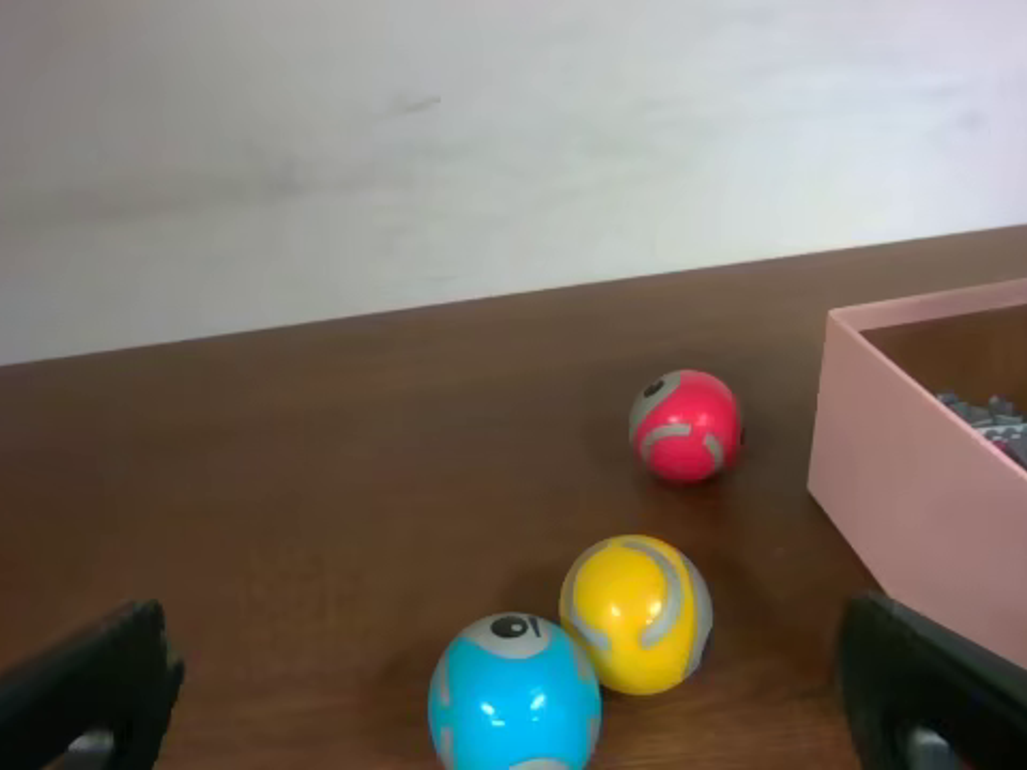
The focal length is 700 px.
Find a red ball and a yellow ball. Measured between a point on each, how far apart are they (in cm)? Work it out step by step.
Red ball: pixel (687, 418), depth ≈ 34.9 cm
Yellow ball: pixel (634, 591), depth ≈ 25.1 cm
Difference in the image plane ≈ 7.3 cm
Depth difference = 34.9 - 25.1 = 9.8 cm
Total distance = sqrt(difference in the image plane^2 + depth difference^2) = sqrt(7.3^2 + 9.8^2) = 12.2 cm
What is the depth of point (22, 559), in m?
0.394
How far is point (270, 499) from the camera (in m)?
0.412
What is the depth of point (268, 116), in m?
0.544
